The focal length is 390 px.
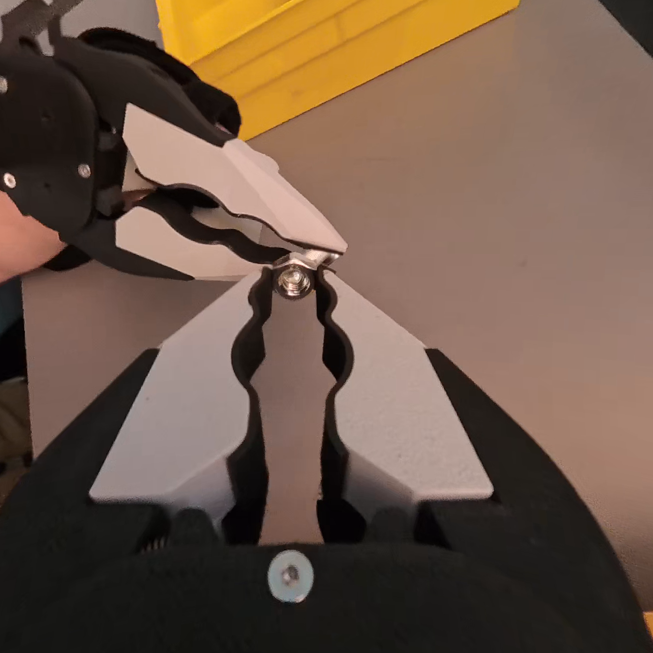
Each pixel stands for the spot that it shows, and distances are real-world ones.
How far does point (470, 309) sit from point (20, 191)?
0.265 meters

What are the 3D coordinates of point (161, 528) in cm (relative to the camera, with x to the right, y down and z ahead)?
(-2.7, 3.2, 6.3)

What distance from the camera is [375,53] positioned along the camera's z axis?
0.979 ft

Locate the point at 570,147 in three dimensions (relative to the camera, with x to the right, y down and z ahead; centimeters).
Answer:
(16.6, -12.3, 27.4)

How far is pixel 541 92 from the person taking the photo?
28.6 centimetres

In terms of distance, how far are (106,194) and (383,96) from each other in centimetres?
25.3

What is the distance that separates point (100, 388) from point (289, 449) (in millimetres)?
191

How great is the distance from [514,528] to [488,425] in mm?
19

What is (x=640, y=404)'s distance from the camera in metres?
0.239

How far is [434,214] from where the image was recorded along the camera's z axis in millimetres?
292

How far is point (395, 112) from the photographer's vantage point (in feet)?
1.036

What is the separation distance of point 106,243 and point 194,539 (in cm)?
16.1

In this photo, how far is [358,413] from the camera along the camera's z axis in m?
0.080

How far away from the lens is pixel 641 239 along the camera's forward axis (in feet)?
0.832

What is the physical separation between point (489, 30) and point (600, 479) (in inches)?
12.89

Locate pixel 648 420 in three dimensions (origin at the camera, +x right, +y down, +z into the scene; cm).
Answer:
(17.9, 5.1, 23.7)

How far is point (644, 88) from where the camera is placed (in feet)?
0.880

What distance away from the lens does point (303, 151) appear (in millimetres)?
333
